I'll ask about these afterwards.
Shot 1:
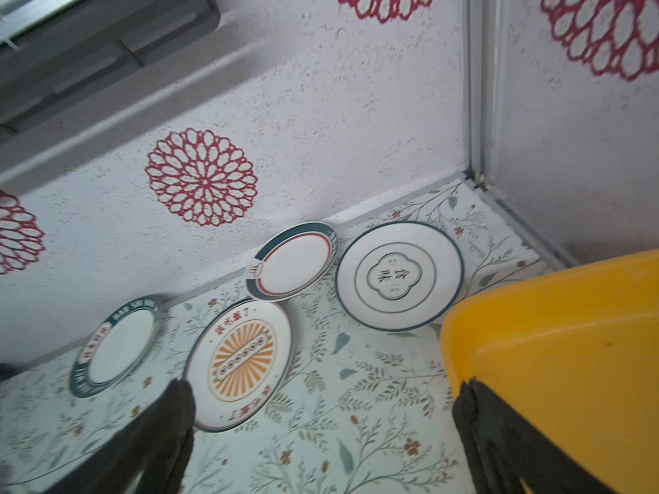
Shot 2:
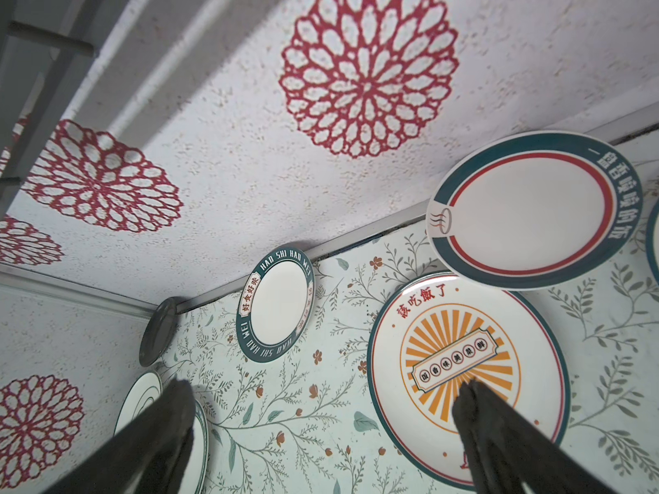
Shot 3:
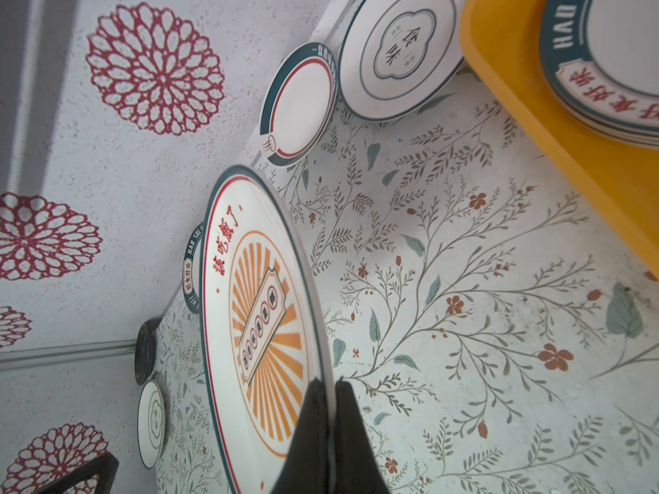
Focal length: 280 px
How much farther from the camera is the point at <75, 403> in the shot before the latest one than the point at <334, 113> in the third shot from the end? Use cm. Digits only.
16
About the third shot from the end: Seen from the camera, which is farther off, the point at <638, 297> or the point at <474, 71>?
point at <474, 71>
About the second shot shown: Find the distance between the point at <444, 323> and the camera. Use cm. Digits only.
30
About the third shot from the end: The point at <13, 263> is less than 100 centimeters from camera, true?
yes
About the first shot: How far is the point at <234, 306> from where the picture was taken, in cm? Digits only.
46
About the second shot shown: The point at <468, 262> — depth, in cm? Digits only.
30
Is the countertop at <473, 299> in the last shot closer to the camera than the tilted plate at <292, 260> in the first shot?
yes
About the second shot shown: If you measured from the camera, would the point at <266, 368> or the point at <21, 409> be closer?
point at <266, 368>
